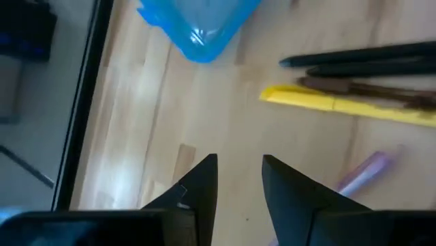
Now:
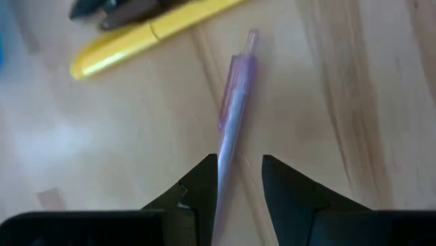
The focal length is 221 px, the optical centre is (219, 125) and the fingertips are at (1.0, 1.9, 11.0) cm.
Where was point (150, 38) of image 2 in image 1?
[328, 107]
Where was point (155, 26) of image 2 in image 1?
[336, 103]
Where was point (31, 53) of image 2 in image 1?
[236, 64]
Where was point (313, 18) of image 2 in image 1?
out of view
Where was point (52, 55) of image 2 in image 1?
[248, 72]
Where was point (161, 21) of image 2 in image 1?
[341, 101]
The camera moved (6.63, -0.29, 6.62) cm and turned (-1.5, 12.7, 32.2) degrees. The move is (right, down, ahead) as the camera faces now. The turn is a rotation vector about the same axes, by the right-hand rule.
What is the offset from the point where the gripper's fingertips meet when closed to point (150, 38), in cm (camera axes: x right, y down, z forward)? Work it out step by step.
Match in image 1: (328, 107)
Lens distortion: small
Without the rotation = (328, 107) rotated by (1.5, -12.7, -32.2) degrees = (250, 64)
Parallax in x = 250 - 150 = 100 px
Pixels from centre = 250 - 219 = 31 px
Depth = (focal length * move right - pixels from centre * move ahead) / parallax = (221 * 6.63 - 31 * 6.62) / 100 = (1465.23 - 205.22) / 100 = 1260.01 / 100 = 12.6 cm
Right of the camera = (x - centre x) * depth / focal length = (150 - 219) * 12.6 / 221 = -3.9 cm
Down from the camera = (y - centre y) * depth / focal length = (38 - 125) * 12.6 / 221 = -5.0 cm
From the fingertips = (right, down, depth) - fingertips = (-3.9, -5.0, 12.6) - (1.0, 1.9, 11.0) = (-4.9, -6.9, 1.6) cm
If I closed now, would that point be between the fingertips? no
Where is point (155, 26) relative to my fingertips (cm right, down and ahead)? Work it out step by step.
Match in image 1: (336, 103)
Lens distortion: small
Without the rotation = (336, 103) rotated by (1.5, -12.7, -32.2) degrees = (254, 57)
Parallax in x = 254 - 155 = 99 px
Pixels from centre = 254 - 219 = 35 px
Depth = (focal length * move right - pixels from centre * move ahead) / parallax = (221 * 6.63 - 35 * 6.62) / 99 = (1465.23 - 231.7) / 99 = 1233.53 / 99 = 12.5 cm
Right of the camera = (x - centre x) * depth / focal length = (155 - 219) * 12.5 / 221 = -3.6 cm
Down from the camera = (y - centre y) * depth / focal length = (26 - 125) * 12.5 / 221 = -5.6 cm
From the fingertips = (right, down, depth) - fingertips = (-3.6, -5.6, 12.5) - (1.0, 1.9, 11.0) = (-4.6, -7.5, 1.5) cm
If I closed now, would that point be between the fingertips? no
